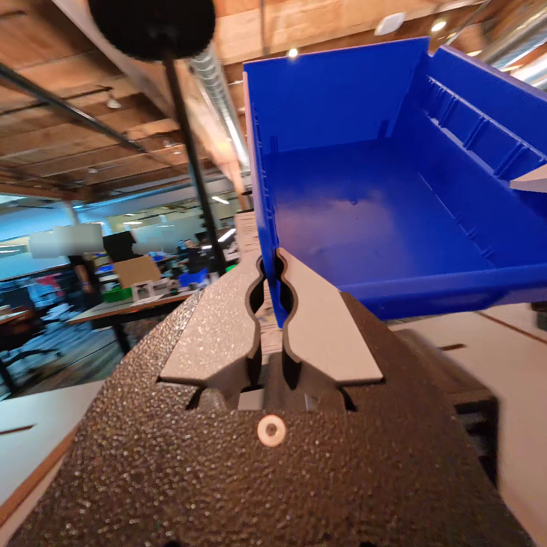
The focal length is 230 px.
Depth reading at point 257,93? 0.28 m
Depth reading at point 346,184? 0.28 m
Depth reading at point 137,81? 2.15 m
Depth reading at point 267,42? 2.69 m
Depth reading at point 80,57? 2.63 m
